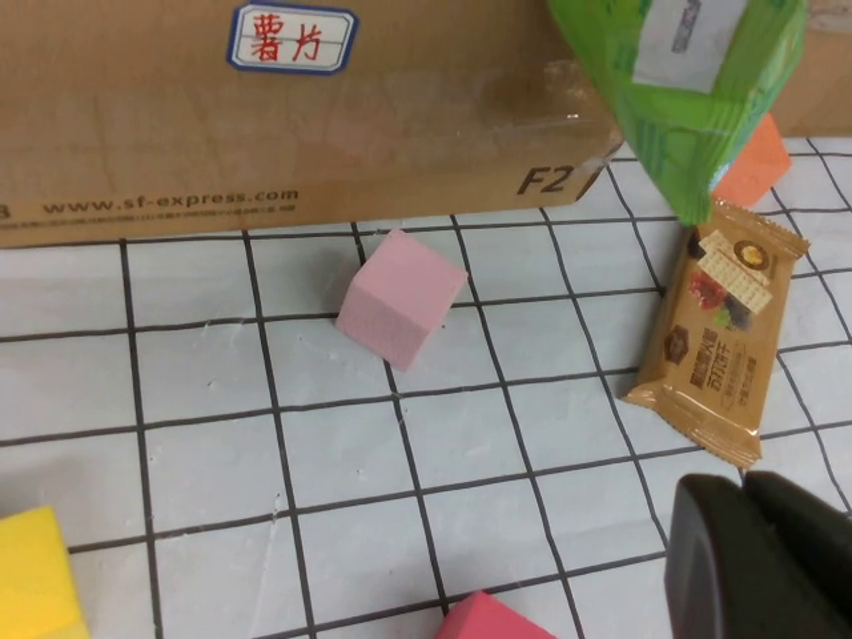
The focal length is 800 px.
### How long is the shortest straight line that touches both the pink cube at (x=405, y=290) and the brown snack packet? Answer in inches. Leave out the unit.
3.5

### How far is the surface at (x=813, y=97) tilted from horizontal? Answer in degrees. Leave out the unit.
87

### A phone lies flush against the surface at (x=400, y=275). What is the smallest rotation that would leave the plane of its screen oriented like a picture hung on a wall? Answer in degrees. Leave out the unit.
90

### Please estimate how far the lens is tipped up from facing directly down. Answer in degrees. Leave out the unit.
35

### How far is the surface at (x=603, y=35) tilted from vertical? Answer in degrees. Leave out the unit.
17

